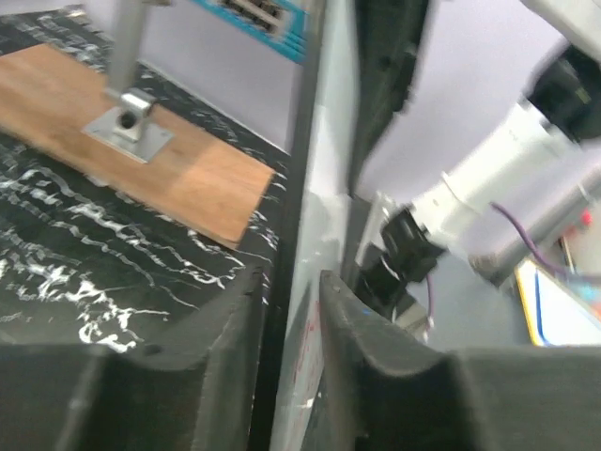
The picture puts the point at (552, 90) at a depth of 0.427 m.
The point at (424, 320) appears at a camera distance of 0.656 m.
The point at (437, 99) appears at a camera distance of 0.747 m.
